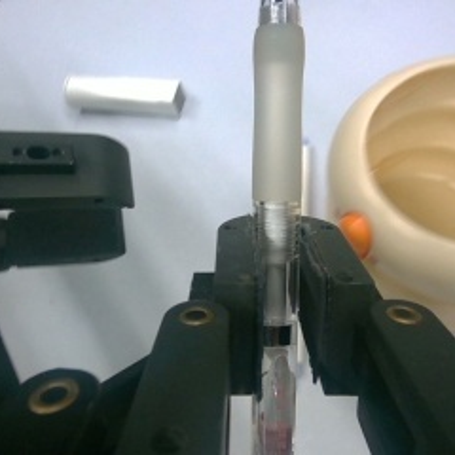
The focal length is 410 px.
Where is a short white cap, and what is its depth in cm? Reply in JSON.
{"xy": [124, 97], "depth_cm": 29.5}
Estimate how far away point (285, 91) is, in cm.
8.0
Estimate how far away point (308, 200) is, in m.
0.257
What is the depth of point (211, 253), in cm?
25.6
